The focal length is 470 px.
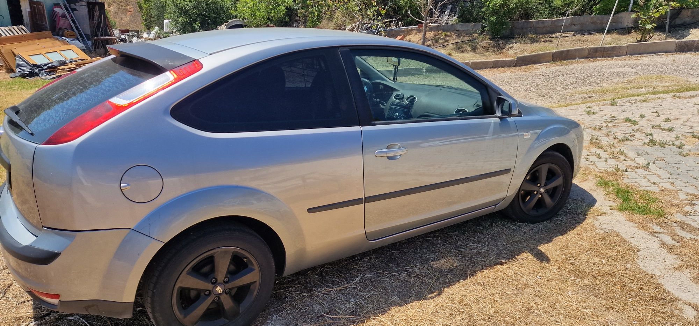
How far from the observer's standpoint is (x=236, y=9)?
62.2 ft

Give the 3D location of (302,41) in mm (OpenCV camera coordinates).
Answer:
(-286, -738, 2809)

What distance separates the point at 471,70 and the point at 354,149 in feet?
4.32

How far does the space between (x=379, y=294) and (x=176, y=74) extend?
1.86 m

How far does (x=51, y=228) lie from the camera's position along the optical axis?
6.99 ft

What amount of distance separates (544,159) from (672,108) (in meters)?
5.86

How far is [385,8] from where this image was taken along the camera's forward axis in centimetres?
1691

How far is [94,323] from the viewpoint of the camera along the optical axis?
8.88 ft

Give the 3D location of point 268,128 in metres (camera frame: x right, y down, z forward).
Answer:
(-0.44, -0.19, 2.54)

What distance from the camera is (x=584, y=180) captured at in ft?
17.0

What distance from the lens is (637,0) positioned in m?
15.8

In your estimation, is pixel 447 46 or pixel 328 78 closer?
pixel 328 78

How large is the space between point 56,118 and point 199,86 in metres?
0.70

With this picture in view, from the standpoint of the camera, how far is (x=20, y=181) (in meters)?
2.22

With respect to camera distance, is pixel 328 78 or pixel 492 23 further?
pixel 492 23

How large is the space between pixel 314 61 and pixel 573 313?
2.27 meters

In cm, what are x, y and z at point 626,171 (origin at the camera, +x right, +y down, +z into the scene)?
(321, 10, 539)

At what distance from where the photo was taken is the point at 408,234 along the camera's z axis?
10.8ft

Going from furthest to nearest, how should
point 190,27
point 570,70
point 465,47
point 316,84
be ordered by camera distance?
point 190,27 → point 465,47 → point 570,70 → point 316,84

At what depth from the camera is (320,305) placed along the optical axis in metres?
2.97

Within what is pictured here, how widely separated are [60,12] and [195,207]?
17.0 metres

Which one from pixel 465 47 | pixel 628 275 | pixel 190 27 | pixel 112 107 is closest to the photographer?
pixel 112 107

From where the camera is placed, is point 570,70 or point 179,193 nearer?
point 179,193
